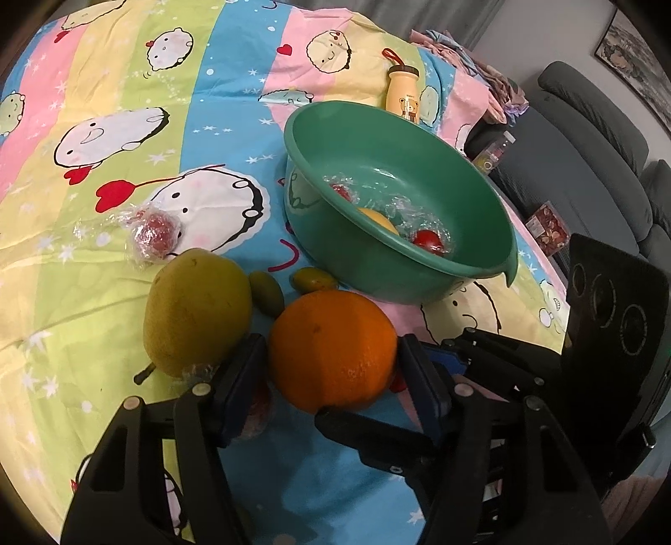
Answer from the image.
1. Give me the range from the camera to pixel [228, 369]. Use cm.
Approx. 9 centimetres.
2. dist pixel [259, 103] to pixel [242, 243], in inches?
Approx. 11 inches.
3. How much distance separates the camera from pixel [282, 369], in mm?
Approx. 104 millimetres.
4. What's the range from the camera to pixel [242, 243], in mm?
Approx. 172 millimetres.
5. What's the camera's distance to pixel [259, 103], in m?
Approx. 0.32 metres.
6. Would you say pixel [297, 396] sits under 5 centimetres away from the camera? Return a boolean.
False
